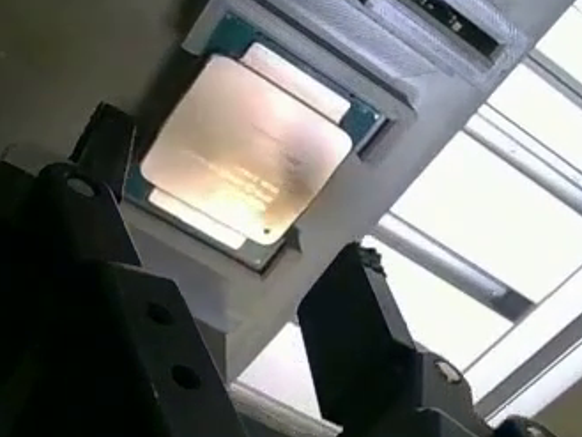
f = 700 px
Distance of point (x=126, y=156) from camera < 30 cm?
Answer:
yes
